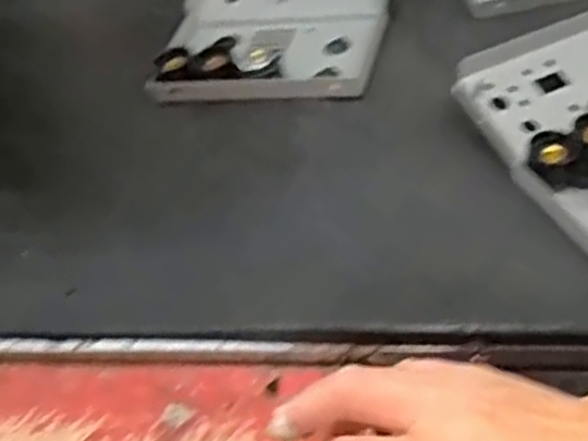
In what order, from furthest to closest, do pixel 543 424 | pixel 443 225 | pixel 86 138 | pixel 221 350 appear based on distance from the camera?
pixel 86 138 → pixel 443 225 → pixel 221 350 → pixel 543 424

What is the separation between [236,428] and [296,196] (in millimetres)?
154

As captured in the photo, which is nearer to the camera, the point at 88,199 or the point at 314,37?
the point at 88,199

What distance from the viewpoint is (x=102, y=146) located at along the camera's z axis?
1.787 ft

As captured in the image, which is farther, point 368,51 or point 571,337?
point 368,51

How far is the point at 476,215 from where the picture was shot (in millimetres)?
466

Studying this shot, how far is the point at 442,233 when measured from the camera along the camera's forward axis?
0.46 meters

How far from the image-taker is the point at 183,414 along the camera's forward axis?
0.41m

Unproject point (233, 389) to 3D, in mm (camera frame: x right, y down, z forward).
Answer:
(-32, 90, 413)

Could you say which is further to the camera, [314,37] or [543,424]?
[314,37]

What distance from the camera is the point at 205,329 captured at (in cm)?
42.6

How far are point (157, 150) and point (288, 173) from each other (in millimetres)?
90

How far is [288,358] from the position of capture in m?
0.41

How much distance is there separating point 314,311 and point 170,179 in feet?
0.45

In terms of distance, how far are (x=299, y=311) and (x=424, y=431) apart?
0.17 metres

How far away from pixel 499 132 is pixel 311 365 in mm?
183

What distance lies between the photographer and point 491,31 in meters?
0.56

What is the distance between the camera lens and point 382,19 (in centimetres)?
58.3

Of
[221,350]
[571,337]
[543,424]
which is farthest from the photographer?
[221,350]

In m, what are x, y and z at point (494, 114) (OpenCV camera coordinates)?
(0.125, -0.066, 0.474)

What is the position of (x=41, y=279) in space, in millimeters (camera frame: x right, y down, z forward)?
(-144, 35, 470)

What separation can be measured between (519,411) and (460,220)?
20.4cm

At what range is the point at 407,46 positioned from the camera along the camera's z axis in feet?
1.87
